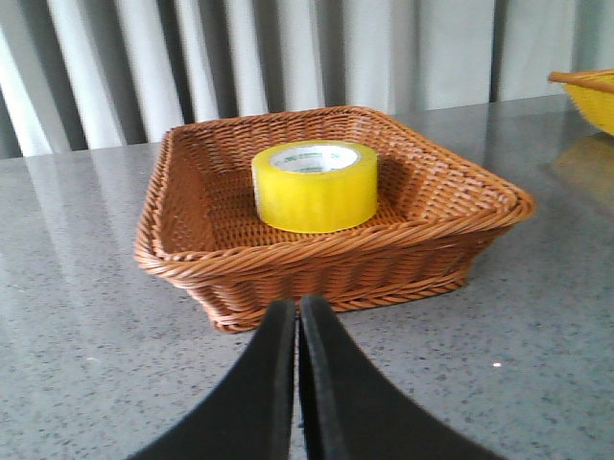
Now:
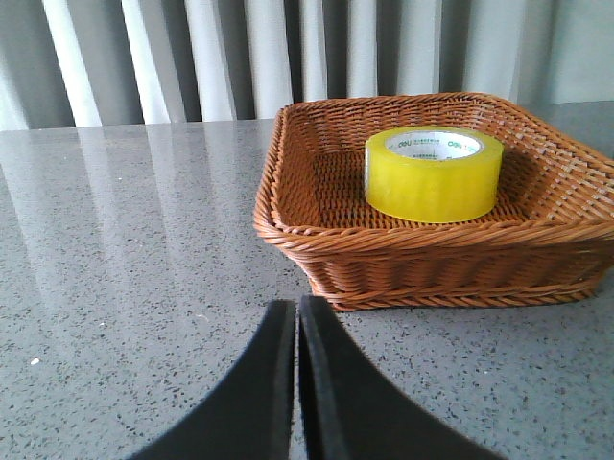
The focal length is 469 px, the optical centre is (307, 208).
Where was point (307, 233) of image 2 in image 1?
[189, 259]
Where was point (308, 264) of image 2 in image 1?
[196, 290]
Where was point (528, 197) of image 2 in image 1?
[404, 200]
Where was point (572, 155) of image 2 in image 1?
[435, 159]
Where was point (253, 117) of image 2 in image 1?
[144, 141]
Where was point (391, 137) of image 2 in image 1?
[276, 154]
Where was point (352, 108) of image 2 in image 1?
[240, 127]
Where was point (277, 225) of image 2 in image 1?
[158, 254]
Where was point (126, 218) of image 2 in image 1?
[2, 262]
